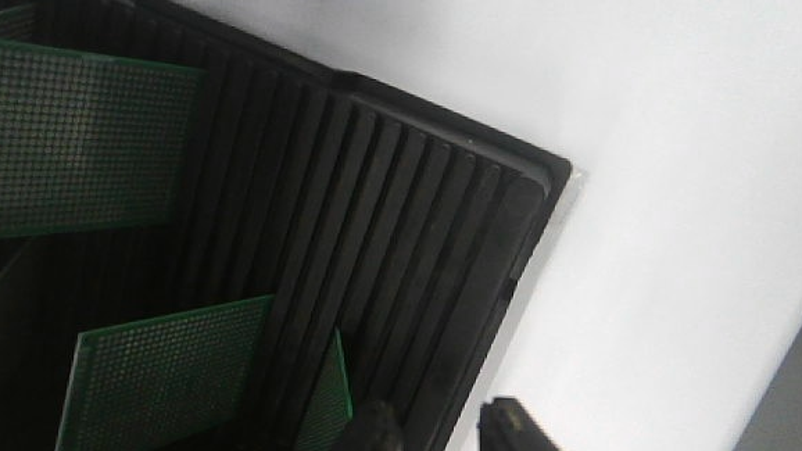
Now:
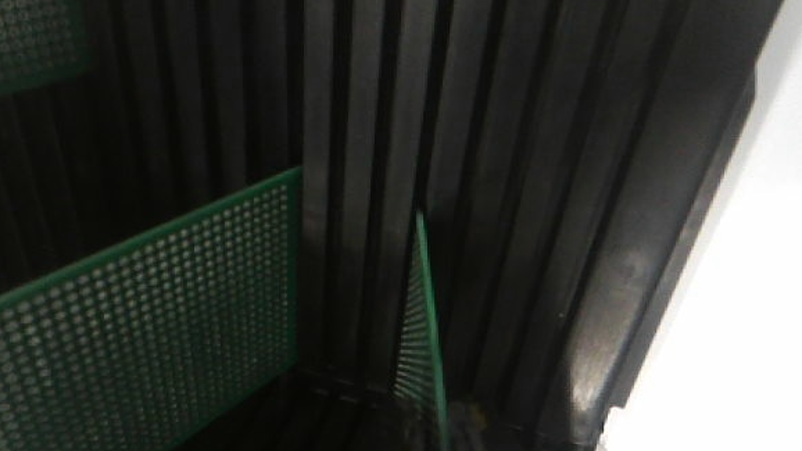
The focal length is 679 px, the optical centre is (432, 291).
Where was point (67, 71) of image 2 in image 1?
[157, 221]
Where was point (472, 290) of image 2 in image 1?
[356, 382]
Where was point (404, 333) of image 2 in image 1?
[310, 406]
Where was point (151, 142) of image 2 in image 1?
[190, 266]
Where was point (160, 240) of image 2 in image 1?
[193, 317]
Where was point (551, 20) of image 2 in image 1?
[415, 248]
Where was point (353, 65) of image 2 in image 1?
[315, 249]
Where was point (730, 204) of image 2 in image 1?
[507, 361]
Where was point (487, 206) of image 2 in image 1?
[372, 333]
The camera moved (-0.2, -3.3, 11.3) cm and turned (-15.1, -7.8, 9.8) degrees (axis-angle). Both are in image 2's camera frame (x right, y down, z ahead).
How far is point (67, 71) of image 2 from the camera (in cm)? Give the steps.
Match in image 1: (157, 221)
Lens distortion: small
Without the rotation = (157, 221) rotated by (15.1, 7.8, -9.8) degrees = (225, 81)
Parallax in x = 225 - 67 = 158 px
Pixels from centre = 225 - 432 = -207 px
Depth = (focal length * move right - pixels from centre * move ahead) / parallax = (679 * (-0.2) - (-207) * 11.3) / 158 = (-135.8 - (-2339.1)) / 158 = 2203.3 / 158 = 13.9 cm
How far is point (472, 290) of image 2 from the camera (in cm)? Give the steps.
Match in image 1: (356, 382)
Lens distortion: small
Without the rotation = (356, 382) rotated by (15.1, 7.8, -9.8) degrees = (450, 206)
Parallax in y = 206 - 290 = -84 px
Pixels from centre = 206 - 291 = -85 px
Depth = (focal length * move down - pixels from centre * move ahead) / parallax = (679 * (-3.3) - (-85) * 11.3) / (-84) = (-2240.7 - (-960.5)) / (-84) = -1280.2 / (-84) = 15.2 cm
